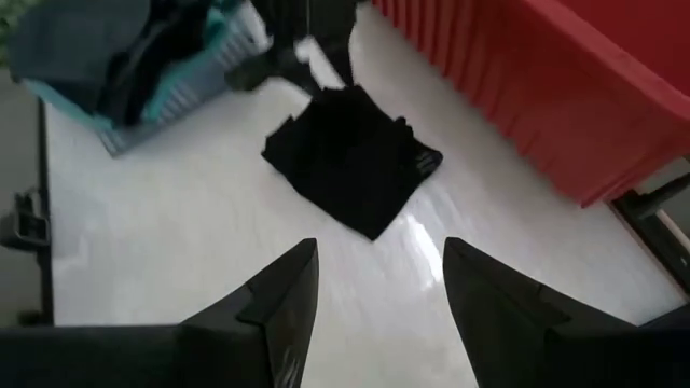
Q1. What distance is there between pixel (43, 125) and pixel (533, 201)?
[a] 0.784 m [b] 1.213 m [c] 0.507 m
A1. a

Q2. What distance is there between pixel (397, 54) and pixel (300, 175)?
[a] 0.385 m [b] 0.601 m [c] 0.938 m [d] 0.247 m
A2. d

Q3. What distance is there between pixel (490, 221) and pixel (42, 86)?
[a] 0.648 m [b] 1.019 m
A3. a

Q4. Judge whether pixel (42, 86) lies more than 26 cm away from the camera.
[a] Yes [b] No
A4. a

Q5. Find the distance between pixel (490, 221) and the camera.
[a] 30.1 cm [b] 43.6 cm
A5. b

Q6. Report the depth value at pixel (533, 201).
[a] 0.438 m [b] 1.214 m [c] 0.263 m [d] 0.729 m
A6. a

